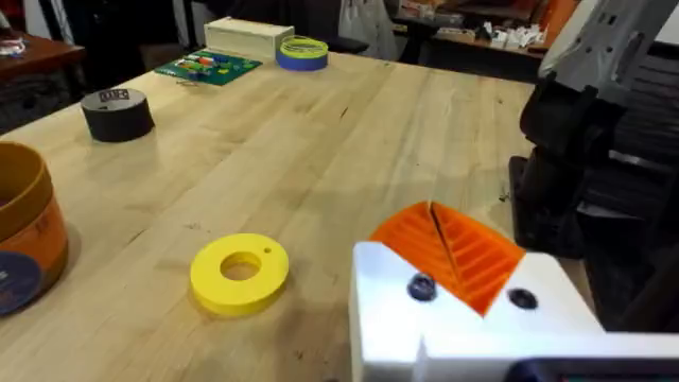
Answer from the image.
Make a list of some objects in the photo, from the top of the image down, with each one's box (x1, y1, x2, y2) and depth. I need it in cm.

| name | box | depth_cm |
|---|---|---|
| yellow ring | [280, 35, 329, 58] | 88.2 |
| blue and yellow tape roll | [276, 36, 329, 71] | 85.1 |
| green circuit board | [154, 51, 262, 86] | 81.8 |
| black tape roll | [81, 89, 155, 142] | 53.6 |
| yellow ring | [190, 233, 289, 315] | 32.8 |

